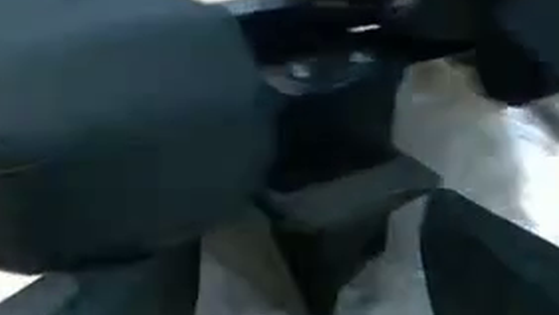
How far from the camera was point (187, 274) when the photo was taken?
9.3 cm

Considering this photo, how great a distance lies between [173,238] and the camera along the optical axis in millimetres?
83

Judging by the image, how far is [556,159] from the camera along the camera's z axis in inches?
11.48

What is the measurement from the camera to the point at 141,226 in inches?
3.36

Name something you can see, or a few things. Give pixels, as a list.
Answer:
- wrap (492, 173)

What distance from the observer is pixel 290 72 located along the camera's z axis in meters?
0.13

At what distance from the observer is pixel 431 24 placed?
0.13m

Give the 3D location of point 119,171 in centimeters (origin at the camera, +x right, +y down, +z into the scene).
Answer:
(-2.0, 0.2, 8.1)

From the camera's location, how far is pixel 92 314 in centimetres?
6.4

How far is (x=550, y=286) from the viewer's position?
7.3 centimetres

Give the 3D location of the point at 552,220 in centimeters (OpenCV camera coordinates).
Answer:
(11.2, 2.6, 26.9)

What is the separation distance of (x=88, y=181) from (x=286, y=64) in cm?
6.5

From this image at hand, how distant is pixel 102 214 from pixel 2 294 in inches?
6.56
